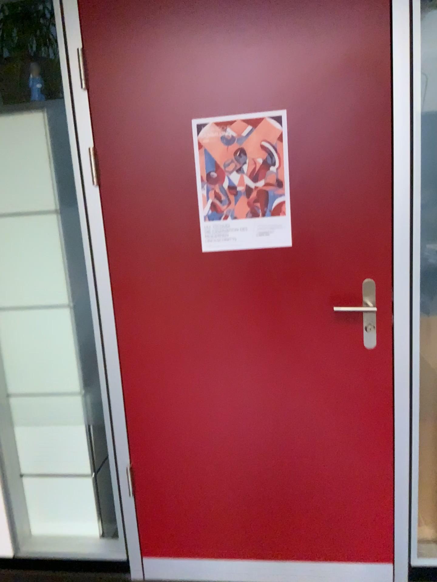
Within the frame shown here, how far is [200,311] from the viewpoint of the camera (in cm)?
166

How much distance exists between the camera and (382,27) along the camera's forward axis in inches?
56.1

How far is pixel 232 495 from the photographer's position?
178cm

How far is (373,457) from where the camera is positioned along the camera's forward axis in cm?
168

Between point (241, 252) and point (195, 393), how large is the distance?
53 centimetres

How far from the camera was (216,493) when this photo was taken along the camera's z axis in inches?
70.2

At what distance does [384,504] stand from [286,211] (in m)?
1.08

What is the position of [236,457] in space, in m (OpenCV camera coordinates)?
(0.07, 0.62, 1.75)

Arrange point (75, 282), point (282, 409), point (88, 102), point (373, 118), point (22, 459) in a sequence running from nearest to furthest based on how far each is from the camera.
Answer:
point (373, 118) < point (88, 102) < point (282, 409) < point (75, 282) < point (22, 459)

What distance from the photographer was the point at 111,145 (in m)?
1.59

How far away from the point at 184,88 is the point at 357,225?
27.3 inches

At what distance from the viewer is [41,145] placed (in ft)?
5.67

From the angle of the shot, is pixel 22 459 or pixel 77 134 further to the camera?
pixel 22 459

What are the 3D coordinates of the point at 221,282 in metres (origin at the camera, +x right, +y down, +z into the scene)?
(0.01, -0.01, 1.63)

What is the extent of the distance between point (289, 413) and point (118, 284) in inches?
29.2

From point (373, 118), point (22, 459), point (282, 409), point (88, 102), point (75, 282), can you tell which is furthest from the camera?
point (22, 459)

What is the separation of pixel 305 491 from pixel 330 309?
672mm

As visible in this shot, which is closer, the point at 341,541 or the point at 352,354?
the point at 352,354

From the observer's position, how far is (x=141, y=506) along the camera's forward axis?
6.01 ft

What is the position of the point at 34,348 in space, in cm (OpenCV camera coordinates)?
(-71, 25, 189)

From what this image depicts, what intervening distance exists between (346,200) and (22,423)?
1506mm

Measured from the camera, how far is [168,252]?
64.5 inches

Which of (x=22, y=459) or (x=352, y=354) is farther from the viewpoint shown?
(x=22, y=459)
